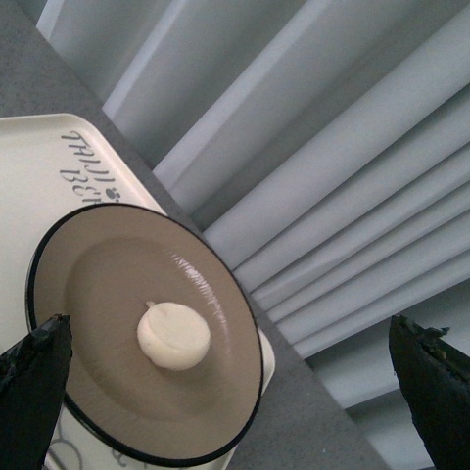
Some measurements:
* **lateral correction for the beige plate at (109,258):** Left
* **fingertip advance needed to reach the beige plate:** 0.207 meters
